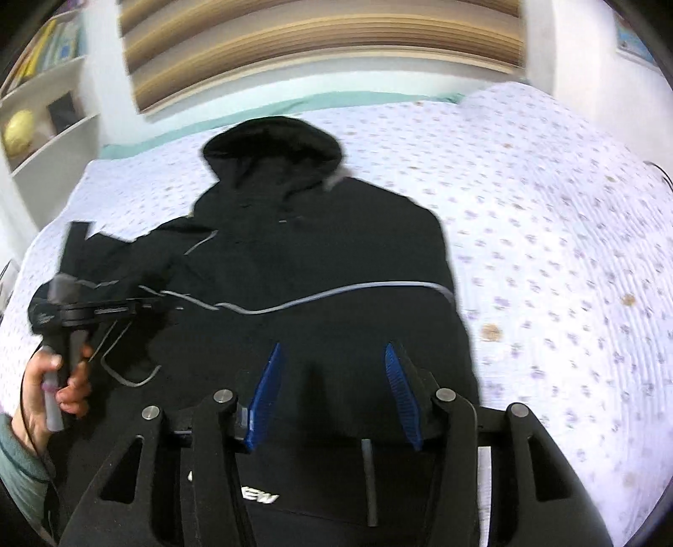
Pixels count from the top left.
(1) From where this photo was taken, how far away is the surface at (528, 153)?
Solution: 34.5 cm
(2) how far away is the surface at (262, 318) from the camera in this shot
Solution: 23.7 cm
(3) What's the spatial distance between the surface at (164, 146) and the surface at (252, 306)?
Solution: 79.6 cm
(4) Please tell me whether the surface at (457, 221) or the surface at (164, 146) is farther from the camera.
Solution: The surface at (164, 146)
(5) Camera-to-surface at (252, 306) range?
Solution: 24.7 cm
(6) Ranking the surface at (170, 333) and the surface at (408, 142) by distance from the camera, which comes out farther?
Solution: The surface at (408, 142)
